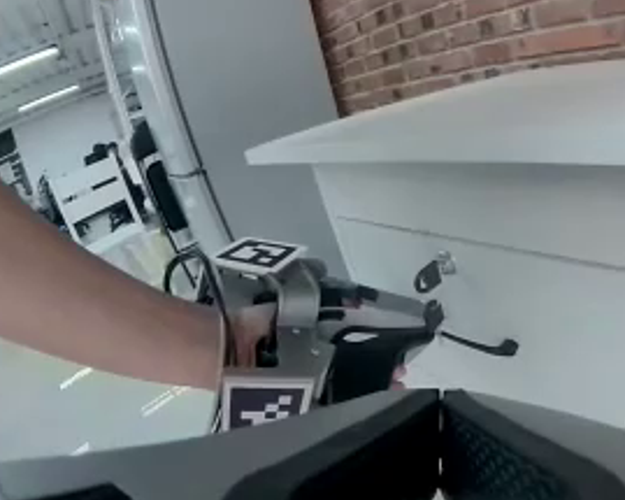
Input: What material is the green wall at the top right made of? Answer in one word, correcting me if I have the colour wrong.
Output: Reddish-brown
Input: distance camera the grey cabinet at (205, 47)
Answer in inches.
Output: Its depth is about 38.7 inches.
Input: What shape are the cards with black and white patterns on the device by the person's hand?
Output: The patterned cards are square.
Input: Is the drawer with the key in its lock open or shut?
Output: It looks shut.
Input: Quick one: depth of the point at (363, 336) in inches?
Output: The camera is 10.4 inches from the point at (363, 336).
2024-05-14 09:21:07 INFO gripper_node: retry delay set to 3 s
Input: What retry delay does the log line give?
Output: The retry delay was set to 3 s.
